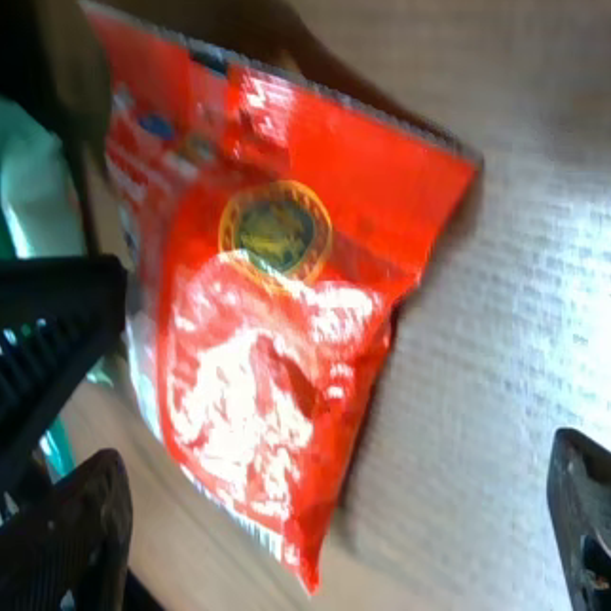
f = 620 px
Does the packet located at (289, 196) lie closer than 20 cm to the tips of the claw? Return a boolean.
True
